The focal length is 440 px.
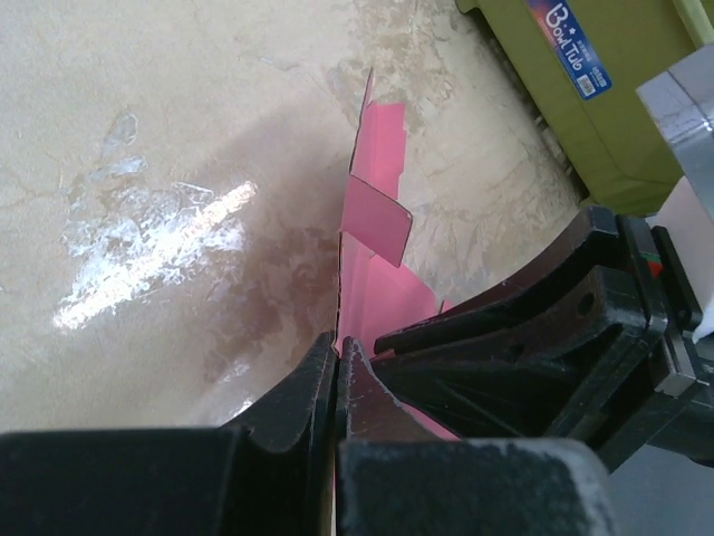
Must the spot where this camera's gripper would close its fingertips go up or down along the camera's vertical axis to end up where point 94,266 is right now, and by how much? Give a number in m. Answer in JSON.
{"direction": "up", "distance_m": 0.027}

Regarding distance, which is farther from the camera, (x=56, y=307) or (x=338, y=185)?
(x=338, y=185)

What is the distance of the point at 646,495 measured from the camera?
0.44 metres

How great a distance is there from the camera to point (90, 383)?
0.737 feet

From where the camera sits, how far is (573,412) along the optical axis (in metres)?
0.15

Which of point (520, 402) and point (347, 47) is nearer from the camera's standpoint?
point (520, 402)

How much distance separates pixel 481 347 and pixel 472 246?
23.0 centimetres

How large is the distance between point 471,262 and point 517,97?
8.24 inches

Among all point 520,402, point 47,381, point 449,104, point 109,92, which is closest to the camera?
point 520,402

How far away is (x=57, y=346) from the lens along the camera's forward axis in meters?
0.22

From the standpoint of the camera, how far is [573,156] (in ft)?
1.49

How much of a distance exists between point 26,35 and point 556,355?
0.31 metres

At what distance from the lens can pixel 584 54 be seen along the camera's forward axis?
38.0cm

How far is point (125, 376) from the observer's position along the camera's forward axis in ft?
0.77

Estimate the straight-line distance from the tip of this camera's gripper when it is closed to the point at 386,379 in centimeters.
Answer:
5.9

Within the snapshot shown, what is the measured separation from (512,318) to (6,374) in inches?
9.39

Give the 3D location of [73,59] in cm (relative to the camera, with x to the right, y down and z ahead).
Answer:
(-16.8, -12.2, 24.9)

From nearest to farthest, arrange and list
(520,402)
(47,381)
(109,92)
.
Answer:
1. (520,402)
2. (47,381)
3. (109,92)

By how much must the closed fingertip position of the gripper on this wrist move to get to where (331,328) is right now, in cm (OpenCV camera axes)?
(-1.4, 1.5, 15.5)

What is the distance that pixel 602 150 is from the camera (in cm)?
42.4

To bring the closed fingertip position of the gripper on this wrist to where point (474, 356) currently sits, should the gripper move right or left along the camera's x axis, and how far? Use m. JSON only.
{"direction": "right", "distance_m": 0.051}

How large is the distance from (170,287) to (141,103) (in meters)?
0.12

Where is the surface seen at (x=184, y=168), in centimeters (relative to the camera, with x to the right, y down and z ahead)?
(-11.2, -6.5, 27.0)

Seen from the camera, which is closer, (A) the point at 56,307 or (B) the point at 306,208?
(A) the point at 56,307

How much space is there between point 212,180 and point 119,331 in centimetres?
10.7

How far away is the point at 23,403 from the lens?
21.0 cm

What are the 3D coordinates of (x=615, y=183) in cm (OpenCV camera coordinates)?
(25.6, -8.9, 43.9)
